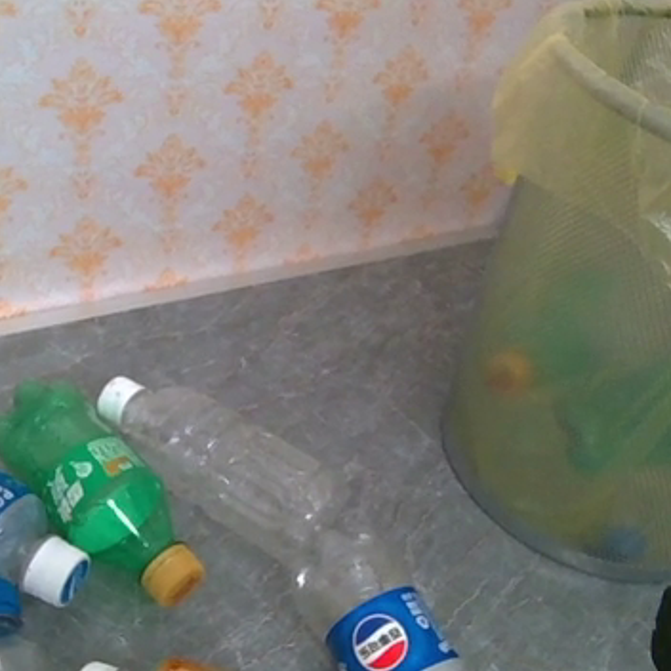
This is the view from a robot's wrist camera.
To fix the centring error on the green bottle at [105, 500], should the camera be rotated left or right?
left
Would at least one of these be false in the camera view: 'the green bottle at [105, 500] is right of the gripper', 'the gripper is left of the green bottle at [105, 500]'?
yes
